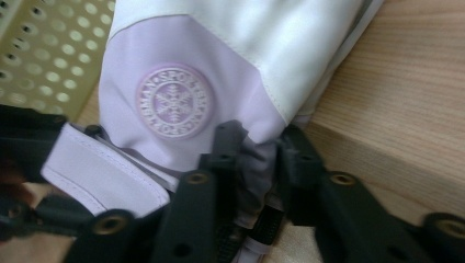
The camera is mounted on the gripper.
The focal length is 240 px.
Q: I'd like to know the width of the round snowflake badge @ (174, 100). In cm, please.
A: 2.8 centimetres
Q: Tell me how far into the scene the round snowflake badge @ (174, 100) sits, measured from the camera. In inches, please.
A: 3.5 inches
